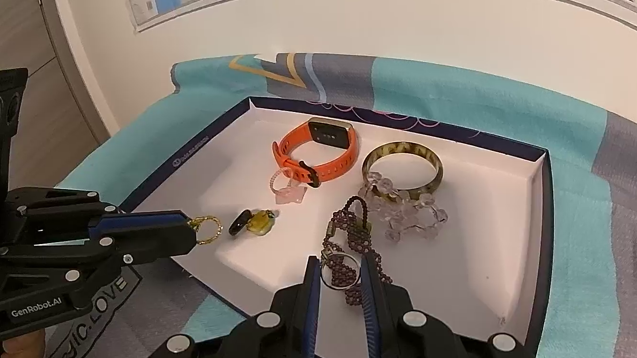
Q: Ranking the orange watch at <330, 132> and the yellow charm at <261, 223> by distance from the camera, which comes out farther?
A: the orange watch
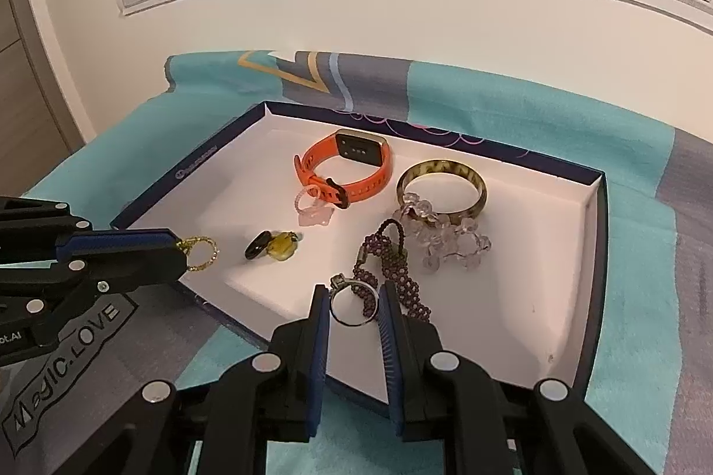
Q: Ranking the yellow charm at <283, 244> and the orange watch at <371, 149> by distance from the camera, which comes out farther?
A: the orange watch
